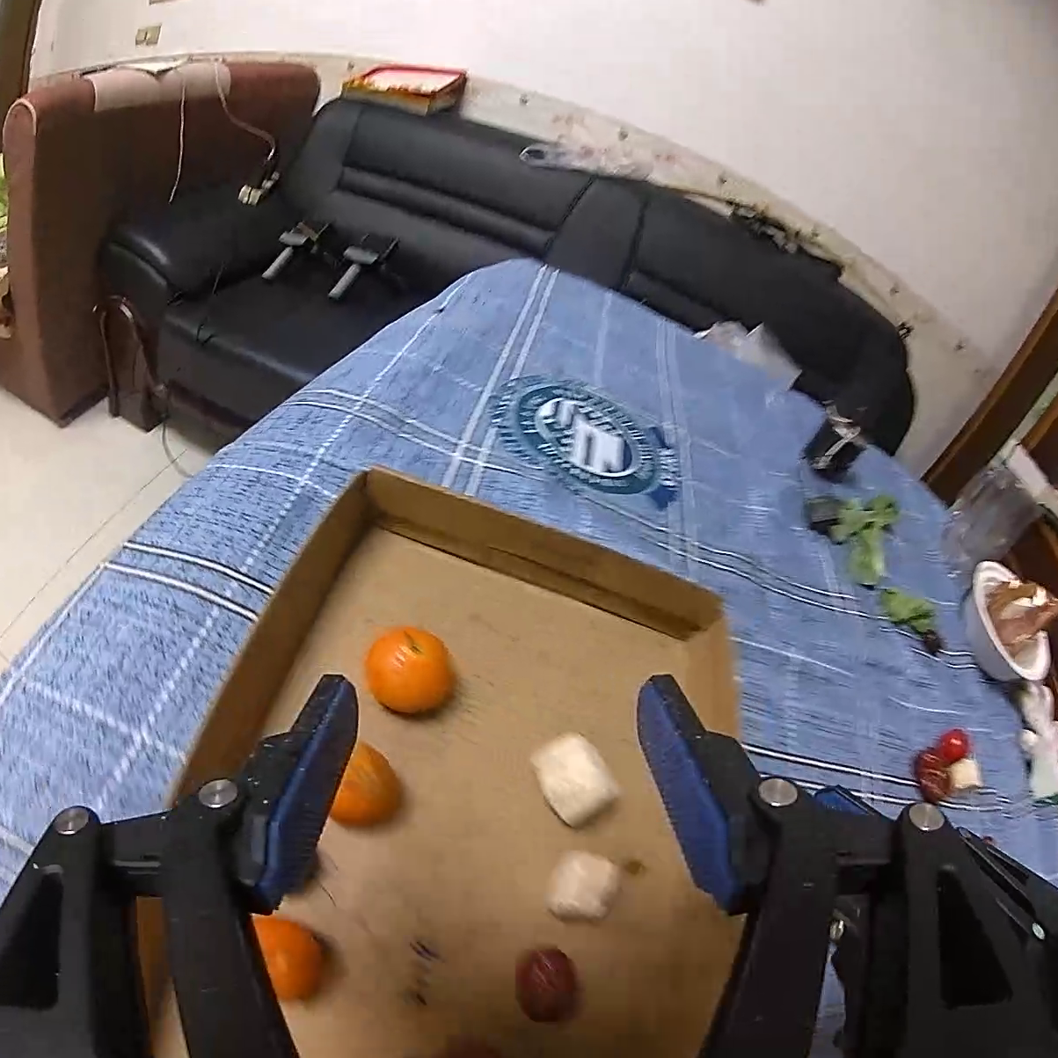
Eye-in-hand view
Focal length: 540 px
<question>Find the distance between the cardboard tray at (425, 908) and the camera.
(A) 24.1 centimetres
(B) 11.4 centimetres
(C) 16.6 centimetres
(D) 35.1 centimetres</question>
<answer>C</answer>
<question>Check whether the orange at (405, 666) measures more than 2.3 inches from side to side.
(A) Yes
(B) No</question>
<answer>B</answer>
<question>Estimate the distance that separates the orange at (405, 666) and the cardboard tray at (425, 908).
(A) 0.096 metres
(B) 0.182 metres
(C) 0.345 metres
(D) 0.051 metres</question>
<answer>A</answer>
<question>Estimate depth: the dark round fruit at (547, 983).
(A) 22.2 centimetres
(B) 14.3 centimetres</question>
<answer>B</answer>
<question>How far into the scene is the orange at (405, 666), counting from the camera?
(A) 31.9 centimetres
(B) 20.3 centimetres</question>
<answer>B</answer>
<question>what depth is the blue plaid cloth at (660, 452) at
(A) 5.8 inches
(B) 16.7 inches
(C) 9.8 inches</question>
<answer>B</answer>
